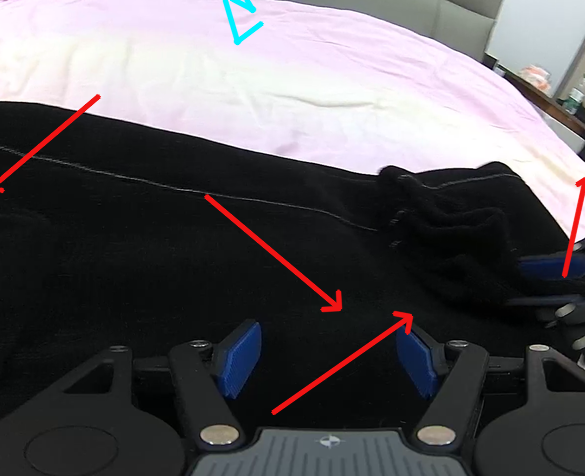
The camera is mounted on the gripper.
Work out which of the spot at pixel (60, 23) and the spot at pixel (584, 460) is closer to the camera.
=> The spot at pixel (584, 460)
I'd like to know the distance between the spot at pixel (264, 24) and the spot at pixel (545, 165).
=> ~702 mm
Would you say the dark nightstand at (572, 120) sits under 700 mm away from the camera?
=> No
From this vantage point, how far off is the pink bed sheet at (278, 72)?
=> ~540 mm
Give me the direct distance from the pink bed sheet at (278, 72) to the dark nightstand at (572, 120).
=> ~1444 mm
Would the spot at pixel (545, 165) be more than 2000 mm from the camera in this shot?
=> No
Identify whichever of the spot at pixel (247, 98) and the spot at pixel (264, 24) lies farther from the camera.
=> The spot at pixel (264, 24)
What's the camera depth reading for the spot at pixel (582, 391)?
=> ~61 mm
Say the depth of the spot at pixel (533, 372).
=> ~70 mm
